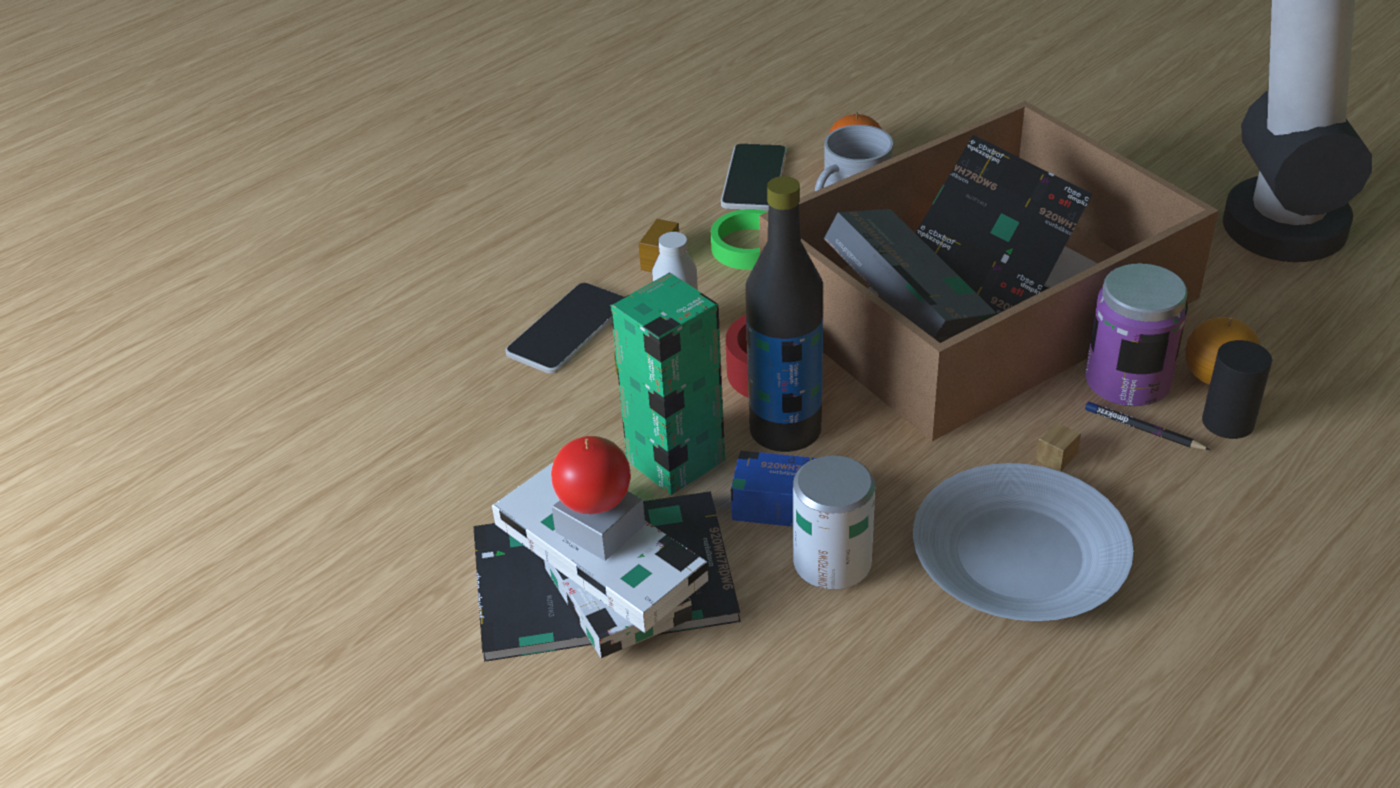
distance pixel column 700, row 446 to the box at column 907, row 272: 0.29 m.
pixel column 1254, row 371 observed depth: 1.48 m.
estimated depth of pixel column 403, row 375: 1.67 m.
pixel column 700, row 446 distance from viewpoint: 1.50 m.
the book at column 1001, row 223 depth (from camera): 1.67 m.
